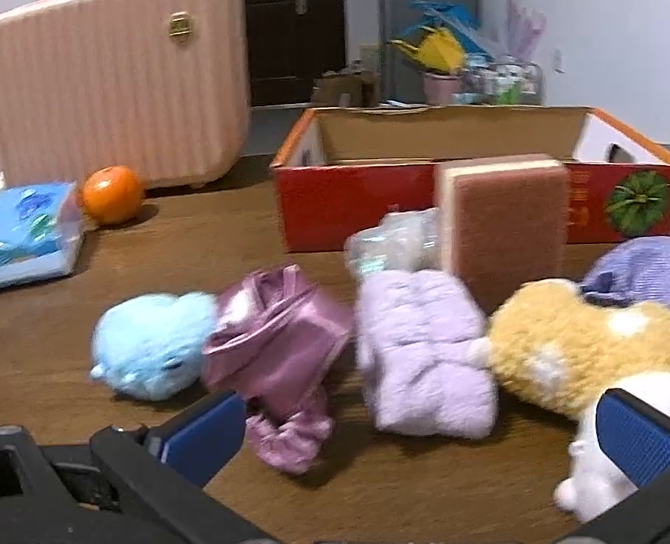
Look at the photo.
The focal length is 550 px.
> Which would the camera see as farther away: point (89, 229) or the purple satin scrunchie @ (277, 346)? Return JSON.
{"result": "point (89, 229)"}
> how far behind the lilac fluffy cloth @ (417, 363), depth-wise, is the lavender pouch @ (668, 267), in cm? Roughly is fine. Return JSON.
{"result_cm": 4}
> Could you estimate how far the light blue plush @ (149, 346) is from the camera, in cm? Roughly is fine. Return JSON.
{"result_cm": 28}
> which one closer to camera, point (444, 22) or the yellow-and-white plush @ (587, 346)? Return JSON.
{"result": "yellow-and-white plush @ (587, 346)"}
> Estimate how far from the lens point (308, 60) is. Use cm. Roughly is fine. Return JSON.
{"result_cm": 464}
